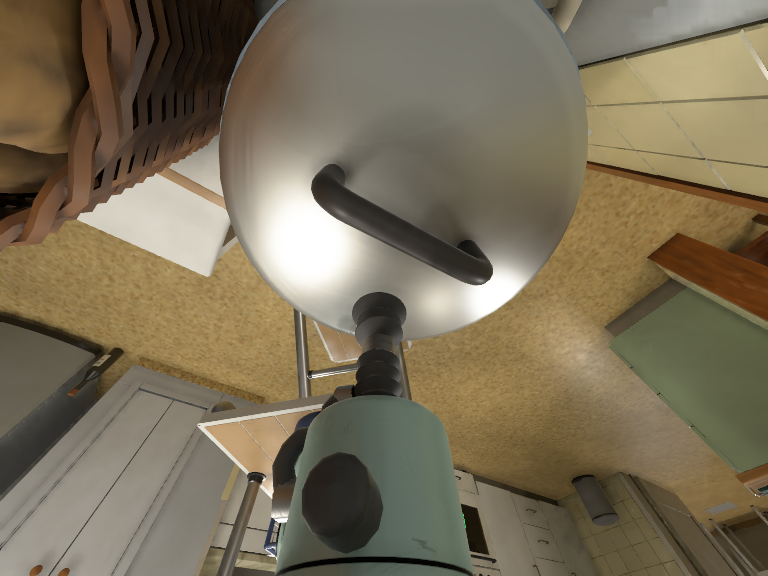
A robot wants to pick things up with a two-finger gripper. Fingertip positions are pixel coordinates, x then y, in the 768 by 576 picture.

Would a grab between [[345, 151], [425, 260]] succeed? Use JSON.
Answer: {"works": false, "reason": "finger_hits_object"}

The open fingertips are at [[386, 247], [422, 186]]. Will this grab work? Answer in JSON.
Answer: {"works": true}

